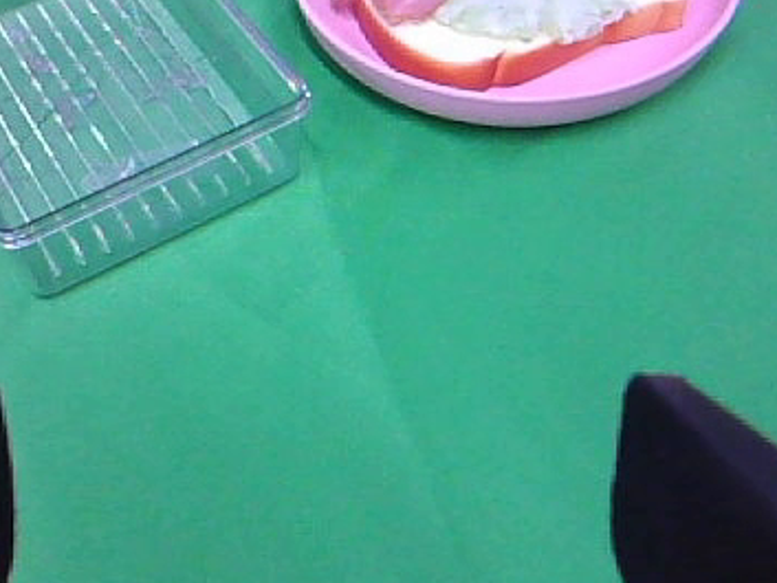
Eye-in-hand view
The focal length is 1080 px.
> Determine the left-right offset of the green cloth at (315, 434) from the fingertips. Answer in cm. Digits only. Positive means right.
0.6
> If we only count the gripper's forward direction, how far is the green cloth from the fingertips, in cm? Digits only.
22.7
